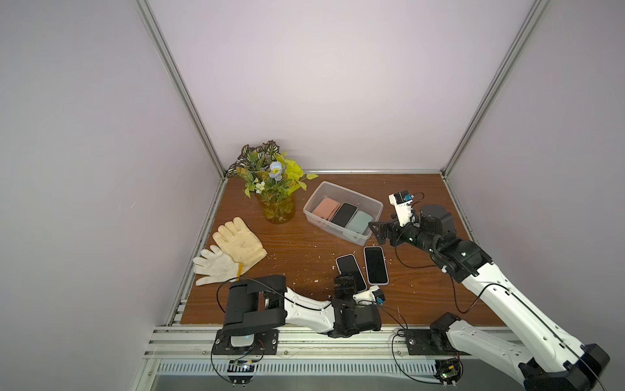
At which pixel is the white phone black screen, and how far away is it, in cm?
(375, 258), 91.8 cm
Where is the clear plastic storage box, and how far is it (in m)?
(348, 215), 1.048 m
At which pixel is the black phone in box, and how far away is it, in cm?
(343, 217), 104.6 cm
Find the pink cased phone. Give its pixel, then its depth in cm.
(326, 209), 106.6 cm
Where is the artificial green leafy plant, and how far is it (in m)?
(270, 175), 0.871 m
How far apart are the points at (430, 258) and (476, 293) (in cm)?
10.2
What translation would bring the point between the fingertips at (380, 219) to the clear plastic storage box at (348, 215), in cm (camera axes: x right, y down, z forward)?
-6.4, 1.7, 31.8
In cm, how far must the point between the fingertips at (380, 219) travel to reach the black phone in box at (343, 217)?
32.9
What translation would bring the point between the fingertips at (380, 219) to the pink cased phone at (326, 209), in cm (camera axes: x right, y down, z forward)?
-15.7, -0.8, 33.6
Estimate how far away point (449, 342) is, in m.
0.63
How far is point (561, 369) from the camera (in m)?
0.38
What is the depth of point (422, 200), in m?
0.60
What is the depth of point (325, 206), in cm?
108.0
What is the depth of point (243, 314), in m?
0.45
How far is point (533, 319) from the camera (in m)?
0.41
